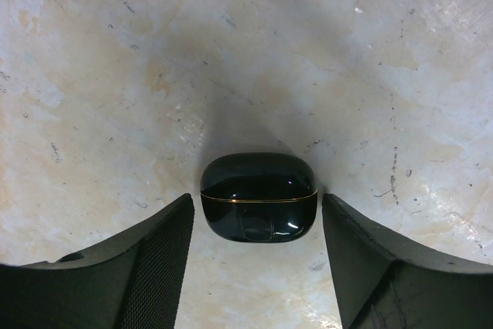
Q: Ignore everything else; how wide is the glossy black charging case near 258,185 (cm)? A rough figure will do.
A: About 5cm across.
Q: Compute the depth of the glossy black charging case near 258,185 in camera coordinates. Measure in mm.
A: Looks like 126mm.
